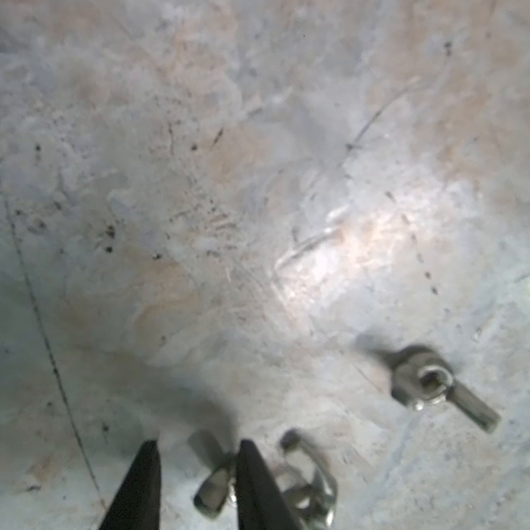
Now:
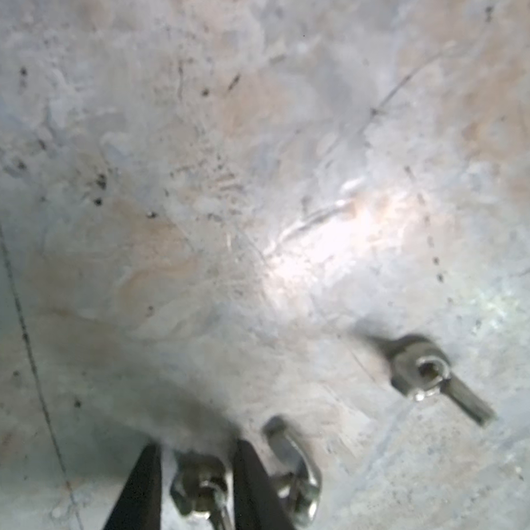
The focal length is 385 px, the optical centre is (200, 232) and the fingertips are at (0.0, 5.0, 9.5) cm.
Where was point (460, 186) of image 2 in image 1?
[442, 205]
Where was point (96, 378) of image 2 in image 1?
[120, 404]
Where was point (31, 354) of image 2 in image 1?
[61, 386]
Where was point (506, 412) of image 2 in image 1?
[520, 415]
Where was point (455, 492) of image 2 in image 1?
[479, 497]
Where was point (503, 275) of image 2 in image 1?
[498, 283]
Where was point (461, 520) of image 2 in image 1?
[489, 525]
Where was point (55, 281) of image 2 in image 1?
[77, 321]
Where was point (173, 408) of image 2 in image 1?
[191, 427]
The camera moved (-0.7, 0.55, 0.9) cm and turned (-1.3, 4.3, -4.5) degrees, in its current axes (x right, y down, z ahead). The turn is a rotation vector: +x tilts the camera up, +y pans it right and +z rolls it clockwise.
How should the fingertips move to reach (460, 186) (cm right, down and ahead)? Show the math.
In image 1: (442, 205)
Lens distortion: small
With the camera's turn undone = (442, 205) rotated by (1.3, -4.3, 4.5) degrees = (405, 215)
Shift in x = 405 - 460 = -55 px
Pixels from centre = 405 - 200 = 205 px
Depth = (focal length · move right - pixels from centre · move ahead) / shift = (385 · (-0.7) - 205 · 0.9) / (-55) = (-269.5 - 184.5) / (-55) = -454 / (-55) = 8.3 cm
Right of the camera = (x - centre x) · depth / focal length = (460 - 200) · 8.3 / 385 = 5.6 cm
Down from the camera = (y - centre y) · depth / focal length = (186 - 232) · 8.3 / 385 = -1.0 cm
Offset = (right, down, depth) - fingertips = (5.6, -1.0, 8.3) - (0.0, 5.0, 9.5) = (5.6, -6.0, -1.2) cm
If I closed now, would that point be between the fingertips? no
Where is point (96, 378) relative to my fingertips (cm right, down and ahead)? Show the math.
In image 1: (120, 404)
Lens distortion: small, but non-square pixels can throw off triangulation
Depth ≈ 9.2 cm
Right of the camera ≈ -2.5 cm
Down from the camera ≈ 3.3 cm
Offset = (right, down, depth) - fingertips = (-2.5, 3.3, 9.2) - (0.0, 5.0, 9.5) = (-2.5, -1.7, -0.3) cm
If I closed now, would that point be between the fingertips? maybe
